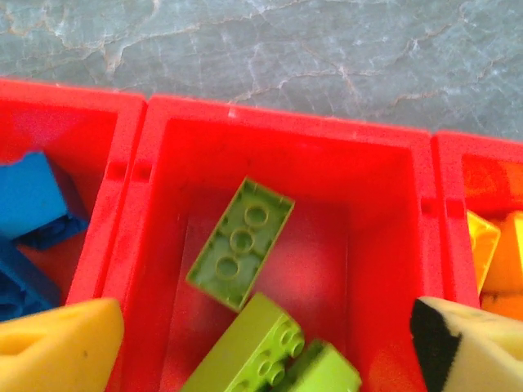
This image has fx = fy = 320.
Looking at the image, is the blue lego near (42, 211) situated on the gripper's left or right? Left
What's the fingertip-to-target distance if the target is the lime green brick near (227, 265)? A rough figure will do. Approx. 5 cm
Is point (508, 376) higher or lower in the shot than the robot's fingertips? Lower
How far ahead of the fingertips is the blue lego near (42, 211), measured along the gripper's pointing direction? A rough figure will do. Approx. 7 cm
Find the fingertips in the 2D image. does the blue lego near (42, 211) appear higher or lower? Higher
